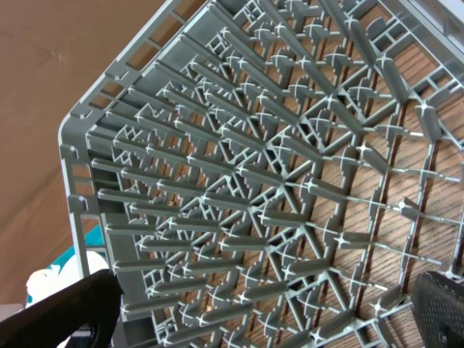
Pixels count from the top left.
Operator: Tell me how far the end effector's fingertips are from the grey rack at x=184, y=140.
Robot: Roughly 398 millimeters.
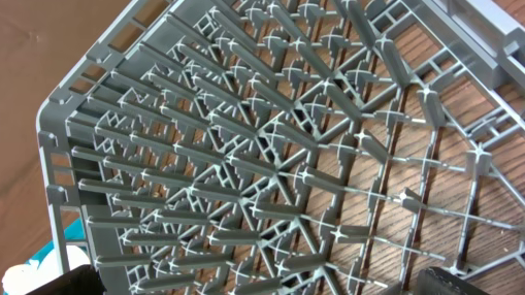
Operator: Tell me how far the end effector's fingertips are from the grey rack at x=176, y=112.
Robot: Roughly 352 millimeters.
